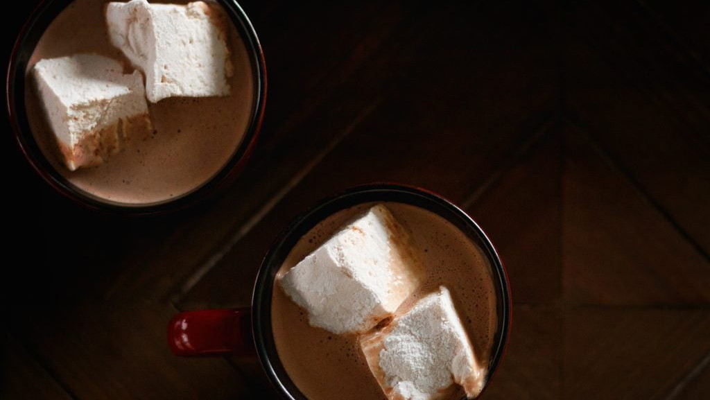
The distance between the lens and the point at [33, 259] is 420 mm.
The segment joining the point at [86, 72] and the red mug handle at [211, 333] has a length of 109 mm.
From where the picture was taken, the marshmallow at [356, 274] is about 359 mm away.
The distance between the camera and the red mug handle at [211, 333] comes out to 365 mm.
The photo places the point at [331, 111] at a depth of 416 mm.
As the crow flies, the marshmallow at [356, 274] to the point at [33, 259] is 146 mm.
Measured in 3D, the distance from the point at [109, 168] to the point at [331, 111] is 91 mm.
